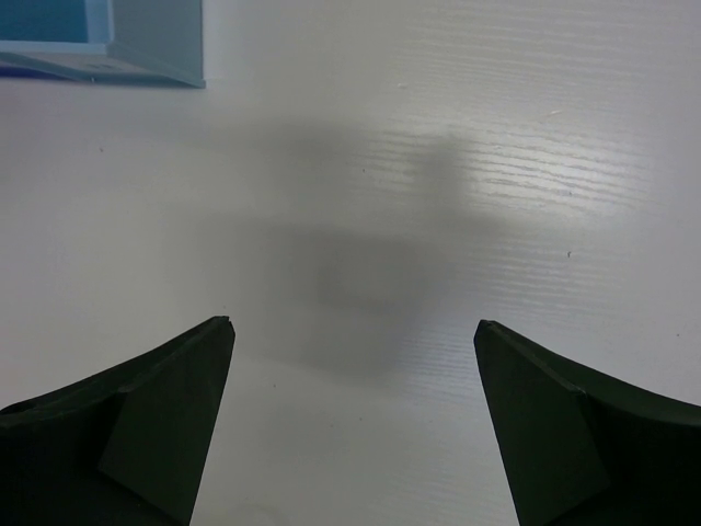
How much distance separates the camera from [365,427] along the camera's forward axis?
0.263 metres

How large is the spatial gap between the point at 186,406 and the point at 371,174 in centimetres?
15.6

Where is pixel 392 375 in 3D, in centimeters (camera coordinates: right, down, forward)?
(2.0, 6.3, 25.2)

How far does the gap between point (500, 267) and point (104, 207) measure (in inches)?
9.36

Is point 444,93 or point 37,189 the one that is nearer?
point 444,93

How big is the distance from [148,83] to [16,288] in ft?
0.561

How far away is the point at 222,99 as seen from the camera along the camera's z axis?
23.6cm

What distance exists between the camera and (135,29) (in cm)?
18.0

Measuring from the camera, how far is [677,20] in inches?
7.53

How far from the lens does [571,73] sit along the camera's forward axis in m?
0.203

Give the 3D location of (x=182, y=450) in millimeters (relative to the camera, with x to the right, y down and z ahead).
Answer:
(-44, 46, 108)

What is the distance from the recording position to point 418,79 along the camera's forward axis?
0.708ft

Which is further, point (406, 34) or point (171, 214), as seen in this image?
point (171, 214)

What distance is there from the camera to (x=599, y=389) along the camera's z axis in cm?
8.5

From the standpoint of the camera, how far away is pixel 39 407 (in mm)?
74

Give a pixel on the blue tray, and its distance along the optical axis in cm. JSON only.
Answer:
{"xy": [111, 45], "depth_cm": 16.8}

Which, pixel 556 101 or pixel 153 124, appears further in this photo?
pixel 153 124

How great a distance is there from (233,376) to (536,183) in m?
0.210
